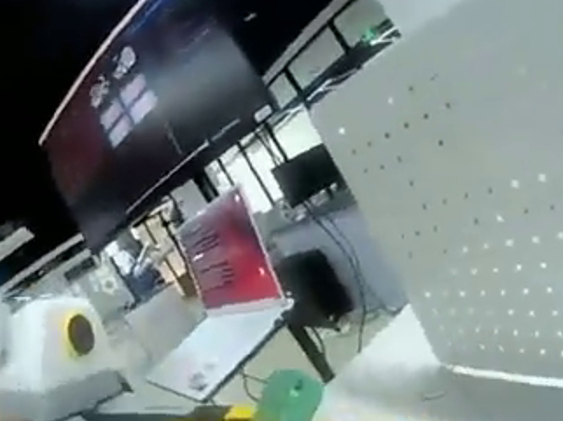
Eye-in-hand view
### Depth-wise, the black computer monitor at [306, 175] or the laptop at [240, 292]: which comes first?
the laptop

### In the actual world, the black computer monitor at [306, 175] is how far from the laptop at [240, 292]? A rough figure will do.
It comes to 2.31 m.

